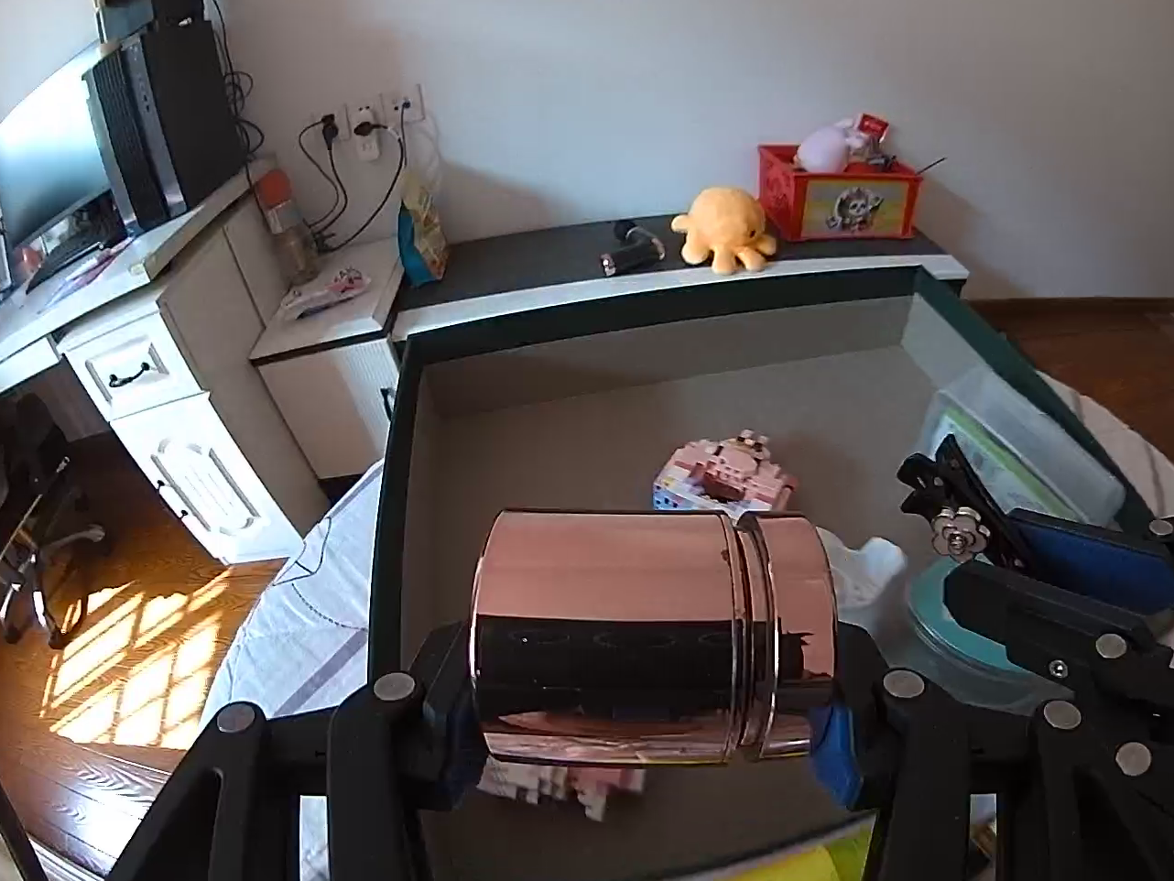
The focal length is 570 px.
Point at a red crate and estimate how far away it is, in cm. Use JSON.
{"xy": [838, 195], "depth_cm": 107.0}
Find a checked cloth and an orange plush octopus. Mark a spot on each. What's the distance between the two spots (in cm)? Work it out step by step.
Checked cloth: at (305, 616), depth ≈ 20.4 cm
Orange plush octopus: at (726, 226), depth ≈ 100.3 cm
Difference in the image plane ≈ 55.3 cm
Depth difference = 100.3 - 20.4 = 79.9 cm
Straight-line distance = √(difference in the image plane² + depth difference²) = √(55.3² + 79.9²) = 97.2 cm
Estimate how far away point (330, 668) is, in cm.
18.7
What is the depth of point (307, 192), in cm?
101.5
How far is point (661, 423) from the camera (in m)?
0.278
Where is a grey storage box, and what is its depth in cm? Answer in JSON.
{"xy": [565, 415], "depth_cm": 28.2}
